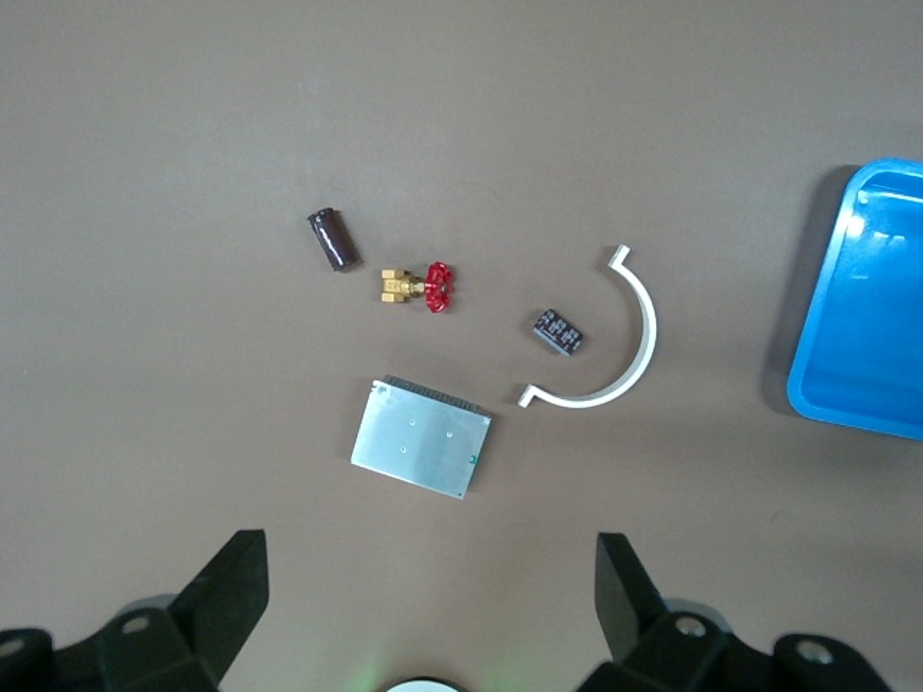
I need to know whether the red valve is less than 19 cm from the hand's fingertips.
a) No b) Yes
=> a)
